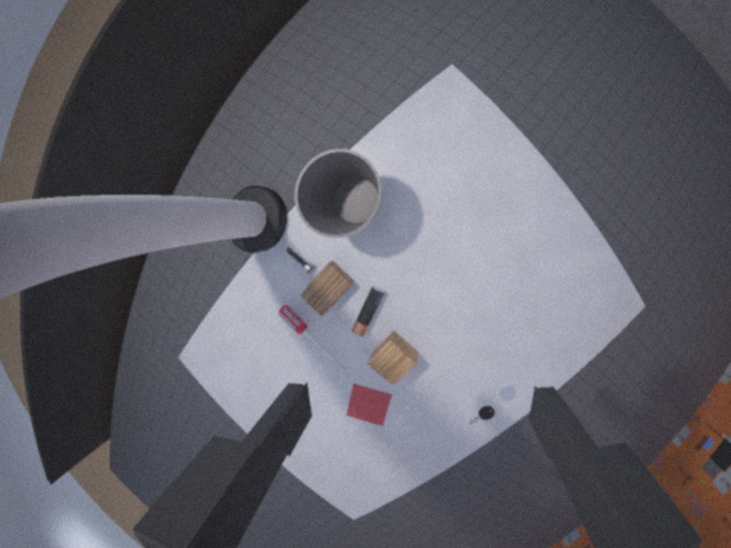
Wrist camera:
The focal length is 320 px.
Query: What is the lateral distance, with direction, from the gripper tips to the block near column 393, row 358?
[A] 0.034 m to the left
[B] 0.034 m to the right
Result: [A] 0.034 m to the left
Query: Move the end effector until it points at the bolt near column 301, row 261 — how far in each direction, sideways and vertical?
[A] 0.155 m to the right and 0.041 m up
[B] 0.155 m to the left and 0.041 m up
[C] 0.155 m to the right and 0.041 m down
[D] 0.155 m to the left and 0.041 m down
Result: [B] 0.155 m to the left and 0.041 m up
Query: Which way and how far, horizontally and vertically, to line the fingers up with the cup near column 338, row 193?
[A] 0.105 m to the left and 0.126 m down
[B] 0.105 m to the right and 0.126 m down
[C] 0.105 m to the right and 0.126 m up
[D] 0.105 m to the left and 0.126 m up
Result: [D] 0.105 m to the left and 0.126 m up
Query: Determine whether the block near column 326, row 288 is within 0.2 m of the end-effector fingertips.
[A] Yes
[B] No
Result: [B] No
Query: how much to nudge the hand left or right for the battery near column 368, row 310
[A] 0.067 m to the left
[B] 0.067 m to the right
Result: [A] 0.067 m to the left
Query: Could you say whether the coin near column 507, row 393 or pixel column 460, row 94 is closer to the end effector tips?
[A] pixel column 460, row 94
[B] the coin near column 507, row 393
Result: [B] the coin near column 507, row 393
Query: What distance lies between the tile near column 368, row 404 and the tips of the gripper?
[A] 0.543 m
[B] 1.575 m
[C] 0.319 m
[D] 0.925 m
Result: [C] 0.319 m
